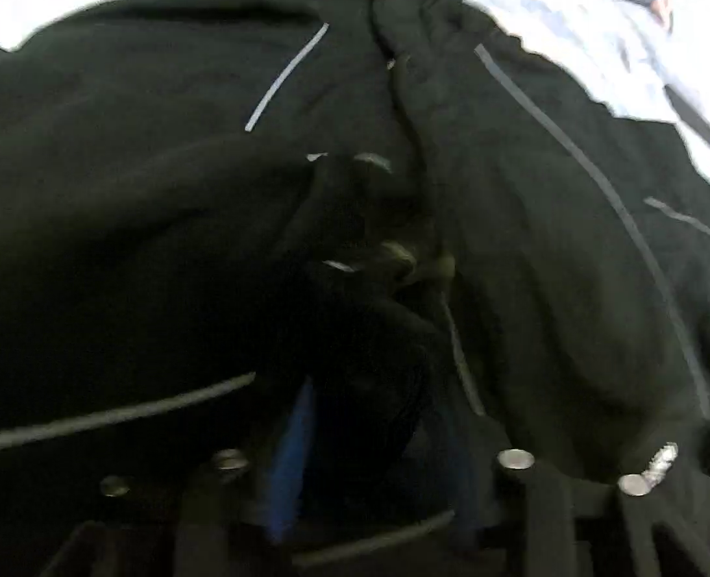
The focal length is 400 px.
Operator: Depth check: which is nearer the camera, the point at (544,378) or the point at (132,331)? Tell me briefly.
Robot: Closer: the point at (132,331)
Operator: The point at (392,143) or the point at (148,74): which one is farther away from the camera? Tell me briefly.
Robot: The point at (392,143).
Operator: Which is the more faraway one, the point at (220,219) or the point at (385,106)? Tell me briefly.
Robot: The point at (385,106) is further.
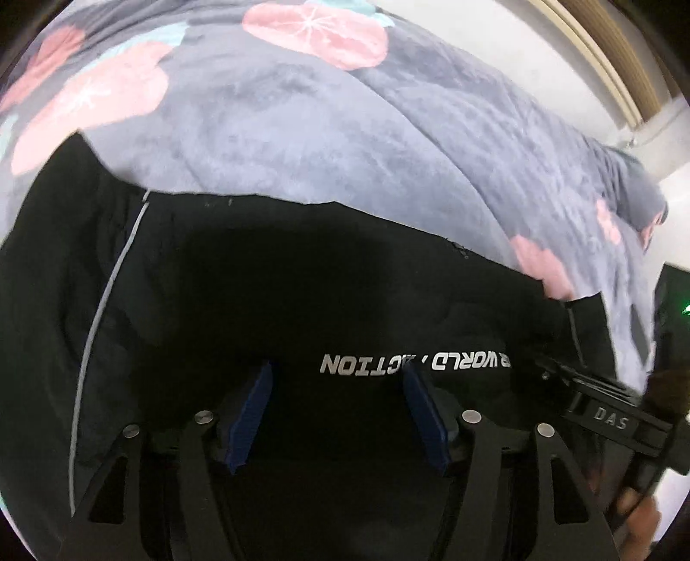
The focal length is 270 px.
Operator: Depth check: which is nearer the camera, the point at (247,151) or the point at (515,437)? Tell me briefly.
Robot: Closer: the point at (515,437)
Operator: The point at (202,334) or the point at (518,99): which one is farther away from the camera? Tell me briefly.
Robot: The point at (518,99).
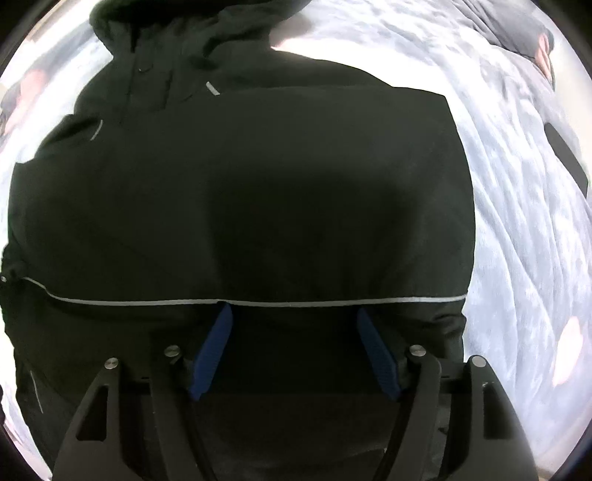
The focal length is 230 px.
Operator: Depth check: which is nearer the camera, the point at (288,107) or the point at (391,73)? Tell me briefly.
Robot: Closer: the point at (288,107)
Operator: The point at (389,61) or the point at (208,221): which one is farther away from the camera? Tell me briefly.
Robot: The point at (389,61).
